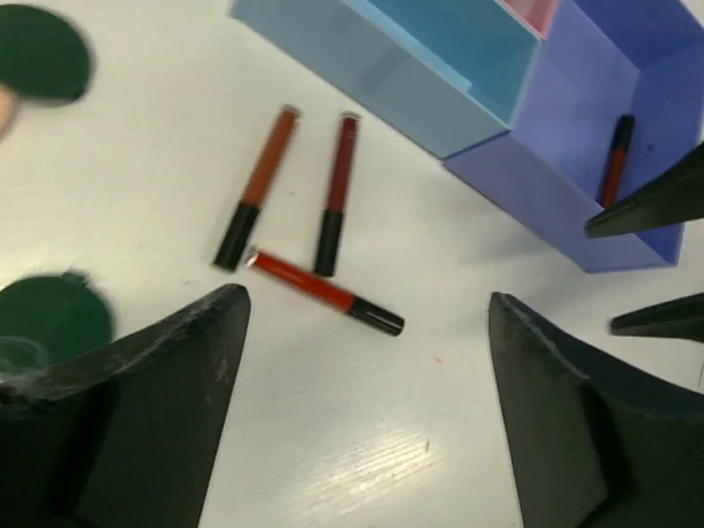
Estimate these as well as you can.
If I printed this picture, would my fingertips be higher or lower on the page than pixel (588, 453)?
Higher.
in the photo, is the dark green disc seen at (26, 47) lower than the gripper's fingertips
No.
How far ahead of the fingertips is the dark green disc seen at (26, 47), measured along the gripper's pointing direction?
Approximately 144 millimeters.
